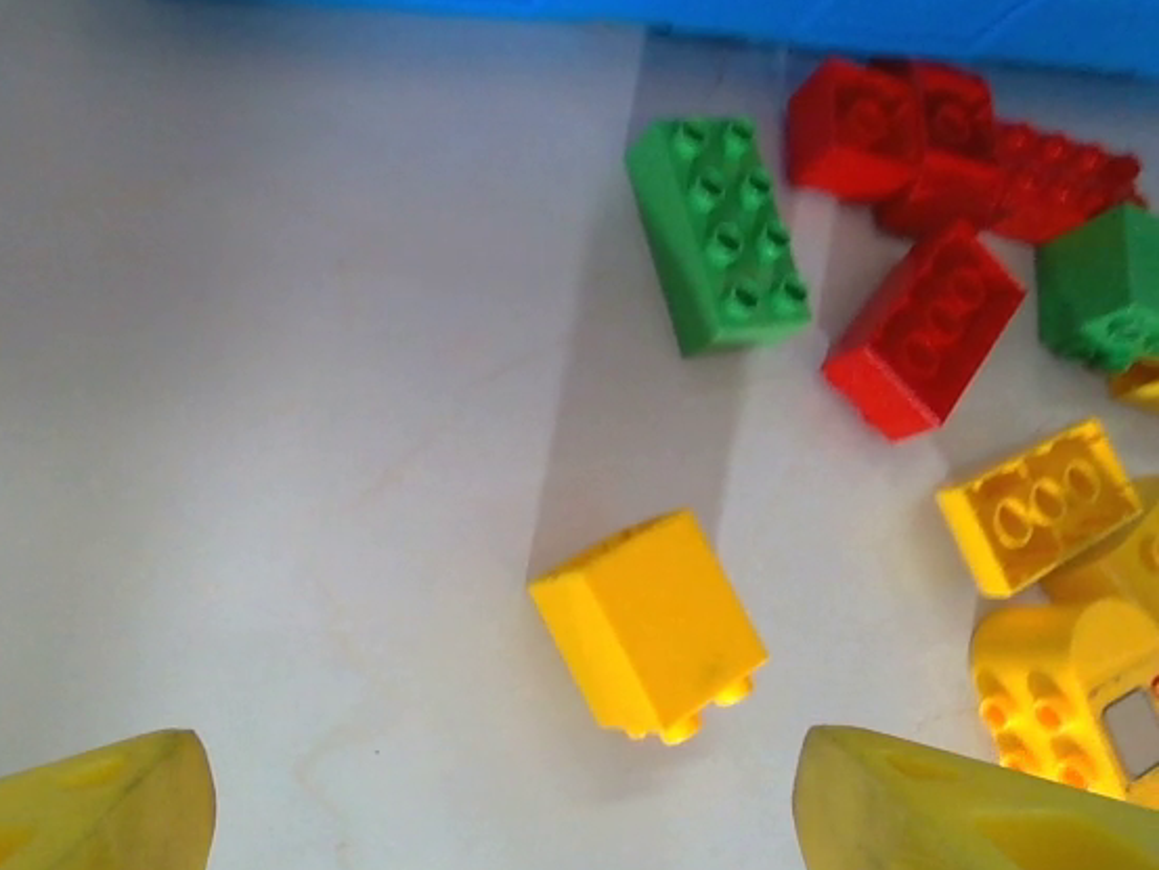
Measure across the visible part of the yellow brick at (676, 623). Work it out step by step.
Real size ≈ 4.1 cm
Opposite edges: (574, 678), (733, 593)
Size in pixels = √((733 − 574)² + (678 − 593)²) = 180 px
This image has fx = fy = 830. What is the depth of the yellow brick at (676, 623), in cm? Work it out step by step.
Distance = focal length × real size ÷ size in pixels = 830 × 4.1 ÷ 180 = 18.9 cm
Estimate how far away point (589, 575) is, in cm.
17.1
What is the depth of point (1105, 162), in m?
0.279
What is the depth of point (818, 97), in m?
0.246
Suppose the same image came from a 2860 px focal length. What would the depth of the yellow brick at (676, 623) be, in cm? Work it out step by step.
Distance = focal length × real size ÷ size in pixels = 2860 × 4.1 ÷ 180 = 65.1 cm
